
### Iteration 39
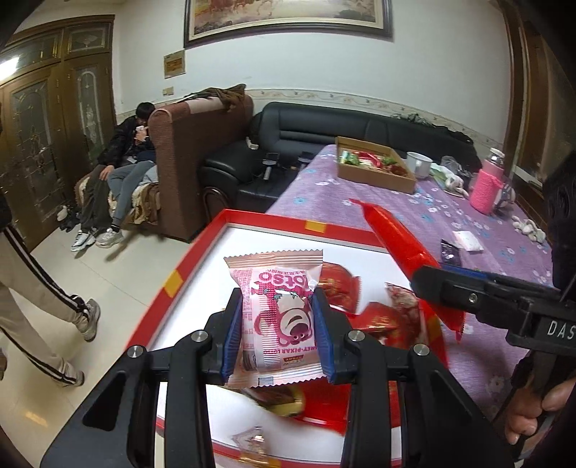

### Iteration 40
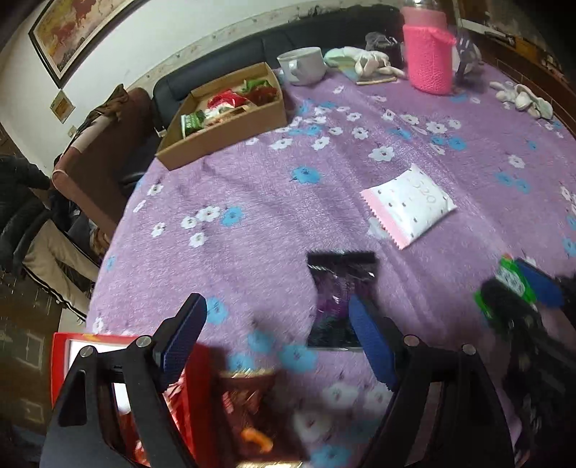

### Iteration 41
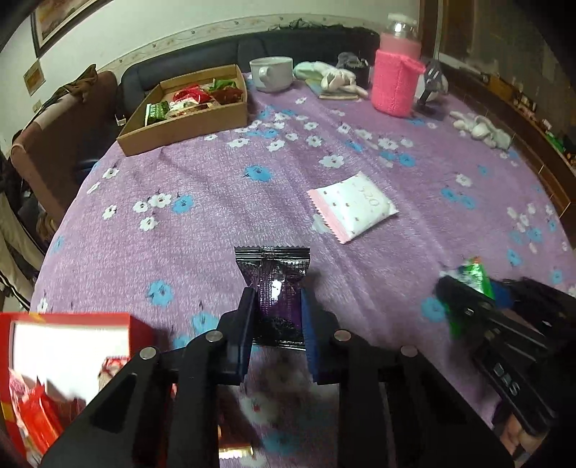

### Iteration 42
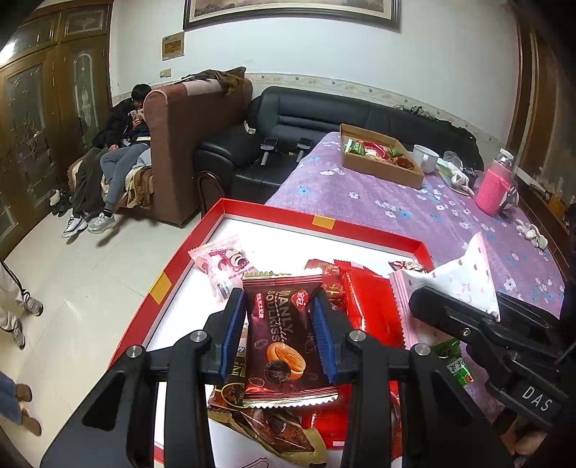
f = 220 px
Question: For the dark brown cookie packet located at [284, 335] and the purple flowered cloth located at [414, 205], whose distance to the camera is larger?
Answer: the purple flowered cloth

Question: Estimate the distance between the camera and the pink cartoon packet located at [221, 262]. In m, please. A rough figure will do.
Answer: 0.19 m

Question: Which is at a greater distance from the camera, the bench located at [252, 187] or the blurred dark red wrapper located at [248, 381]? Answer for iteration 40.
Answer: the bench

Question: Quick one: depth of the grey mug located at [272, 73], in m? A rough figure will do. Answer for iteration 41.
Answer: 0.32 m

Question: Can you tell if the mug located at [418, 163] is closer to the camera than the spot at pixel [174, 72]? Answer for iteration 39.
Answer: yes

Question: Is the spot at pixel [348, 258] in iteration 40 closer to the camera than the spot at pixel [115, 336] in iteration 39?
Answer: yes

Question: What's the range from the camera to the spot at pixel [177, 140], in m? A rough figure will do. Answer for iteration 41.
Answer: 0.27 m

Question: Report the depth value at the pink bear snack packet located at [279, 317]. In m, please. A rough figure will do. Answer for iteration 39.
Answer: 0.10 m

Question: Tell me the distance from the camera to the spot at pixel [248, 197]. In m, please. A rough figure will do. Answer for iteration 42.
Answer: 1.24 m

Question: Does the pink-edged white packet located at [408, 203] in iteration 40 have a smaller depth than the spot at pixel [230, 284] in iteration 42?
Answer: yes

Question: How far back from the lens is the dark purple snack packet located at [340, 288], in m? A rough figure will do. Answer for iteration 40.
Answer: 0.13 m

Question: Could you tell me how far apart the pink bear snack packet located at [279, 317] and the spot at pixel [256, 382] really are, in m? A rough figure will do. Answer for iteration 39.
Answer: 0.03 m

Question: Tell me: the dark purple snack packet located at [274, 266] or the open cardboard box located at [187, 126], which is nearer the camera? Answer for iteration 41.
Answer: the dark purple snack packet

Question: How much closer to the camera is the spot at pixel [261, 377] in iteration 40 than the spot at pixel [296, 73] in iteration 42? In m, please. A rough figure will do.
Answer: 1.30 m

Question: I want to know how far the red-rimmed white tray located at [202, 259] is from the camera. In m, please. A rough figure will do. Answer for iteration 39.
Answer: 0.25 m

